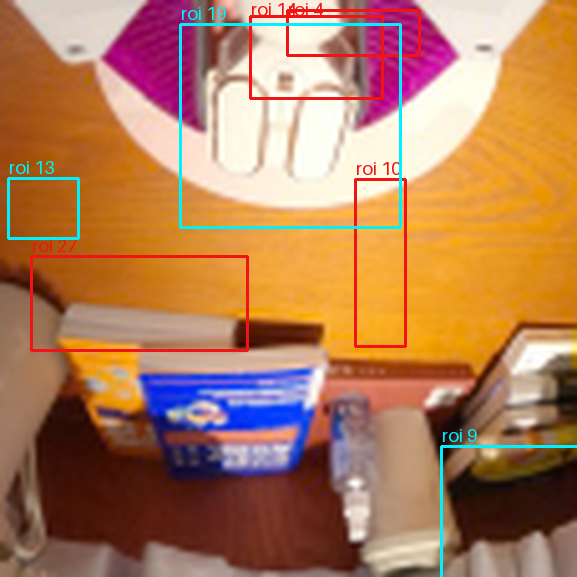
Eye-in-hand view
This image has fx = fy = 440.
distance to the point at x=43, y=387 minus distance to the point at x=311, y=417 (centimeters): -7.0
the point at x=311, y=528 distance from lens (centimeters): 44.0
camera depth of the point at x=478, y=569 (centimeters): 26.7
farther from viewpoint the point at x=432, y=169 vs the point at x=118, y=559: point at x=118, y=559
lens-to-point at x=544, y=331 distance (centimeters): 37.0
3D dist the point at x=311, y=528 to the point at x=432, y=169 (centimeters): 38.9
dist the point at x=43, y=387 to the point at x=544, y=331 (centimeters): 45.3
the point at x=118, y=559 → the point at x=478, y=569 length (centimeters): 30.8
